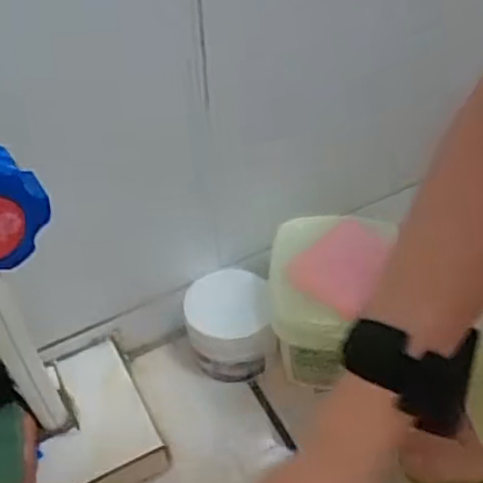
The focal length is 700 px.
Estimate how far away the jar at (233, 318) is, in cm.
54.2
